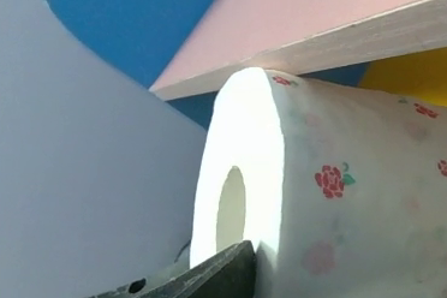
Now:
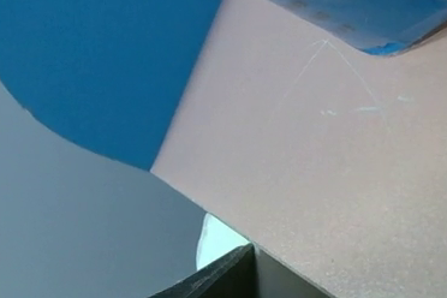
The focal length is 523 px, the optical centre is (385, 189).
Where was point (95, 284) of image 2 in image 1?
[37, 227]
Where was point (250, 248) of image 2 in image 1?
[291, 76]
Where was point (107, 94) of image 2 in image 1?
[125, 7]
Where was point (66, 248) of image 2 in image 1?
[16, 184]
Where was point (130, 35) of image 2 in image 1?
out of view
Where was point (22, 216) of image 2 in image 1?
out of view
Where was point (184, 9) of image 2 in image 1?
out of view
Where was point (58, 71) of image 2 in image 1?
out of view
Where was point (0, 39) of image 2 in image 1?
out of view
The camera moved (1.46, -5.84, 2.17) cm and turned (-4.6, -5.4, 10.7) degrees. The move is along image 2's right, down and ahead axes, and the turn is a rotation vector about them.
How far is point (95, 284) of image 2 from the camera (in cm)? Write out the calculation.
Same point in image 1: (37, 227)
Lens distortion: small
Corrected for the turn = (37, 227) rotated by (4.6, 5.4, -10.7) degrees = (114, 240)
Disparity in y = 240 - 284 = -44 px
Pixels from centre = 240 - 189 = 51 px
Depth = (focal length * move down - pixels from centre * move ahead) / disparity = (523 * (-5.84) - 51 * 2.17) / (-44) = (-3054.32 - 110.67) / (-44) = -3164.99 / (-44) = 71.9 cm
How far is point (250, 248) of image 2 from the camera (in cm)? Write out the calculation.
Same point in image 1: (291, 76)
Lens distortion: small
Corrected for the turn = (291, 76) rotated by (4.6, 5.4, -10.7) degrees = (316, 48)
Disparity in y = 48 - 248 = -200 px
Pixels from centre = 48 - 189 = -141 px
Depth = (focal length * move down - pixels from centre * move ahead) / disparity = (523 * (-5.84) - (-141) * 2.17) / (-200) = (-3054.32 - (-305.97)) / (-200) = -2748.35 / (-200) = 13.7 cm
